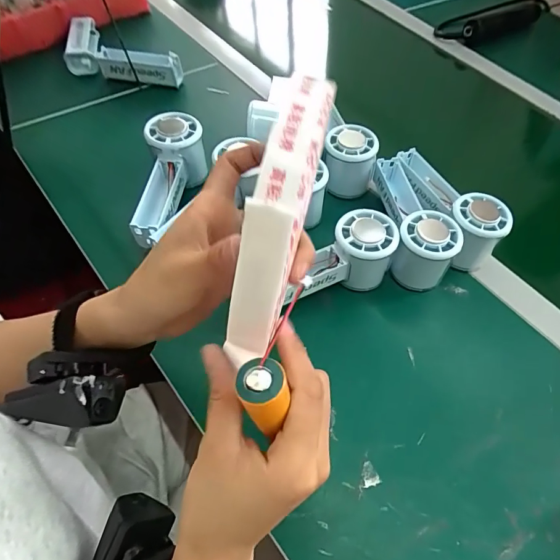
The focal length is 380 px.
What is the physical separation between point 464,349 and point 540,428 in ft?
0.29

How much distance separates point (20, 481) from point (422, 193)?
407 millimetres

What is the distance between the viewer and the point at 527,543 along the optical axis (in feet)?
0.80

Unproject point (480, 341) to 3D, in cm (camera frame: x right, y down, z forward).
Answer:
(19.0, 5.8, 33.7)

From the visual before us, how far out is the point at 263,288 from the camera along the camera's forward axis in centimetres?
16.8

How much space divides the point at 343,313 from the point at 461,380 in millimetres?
122

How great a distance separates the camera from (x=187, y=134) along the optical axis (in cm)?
42.4

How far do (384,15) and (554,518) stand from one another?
32.52 inches

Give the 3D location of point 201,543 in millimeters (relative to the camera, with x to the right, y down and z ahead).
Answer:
(-37, 128, 181)

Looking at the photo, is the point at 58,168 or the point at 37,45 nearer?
the point at 58,168

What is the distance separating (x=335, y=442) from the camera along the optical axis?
291 mm

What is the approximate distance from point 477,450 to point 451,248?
0.17 m

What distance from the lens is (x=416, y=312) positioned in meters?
0.36

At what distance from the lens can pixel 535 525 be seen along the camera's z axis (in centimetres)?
25.1

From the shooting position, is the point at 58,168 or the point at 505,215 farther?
the point at 58,168

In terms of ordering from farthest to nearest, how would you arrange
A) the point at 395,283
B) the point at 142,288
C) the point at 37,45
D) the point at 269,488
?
the point at 37,45 → the point at 395,283 → the point at 142,288 → the point at 269,488

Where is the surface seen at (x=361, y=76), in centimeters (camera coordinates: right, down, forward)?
(20.3, -48.6, 94.8)

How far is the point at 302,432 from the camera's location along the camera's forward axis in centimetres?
16.9

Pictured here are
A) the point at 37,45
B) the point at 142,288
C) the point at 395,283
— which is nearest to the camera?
the point at 142,288

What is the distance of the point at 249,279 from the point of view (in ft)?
0.55

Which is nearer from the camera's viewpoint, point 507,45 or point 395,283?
point 395,283

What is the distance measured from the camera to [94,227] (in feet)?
1.41

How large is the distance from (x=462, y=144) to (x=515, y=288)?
0.74 meters
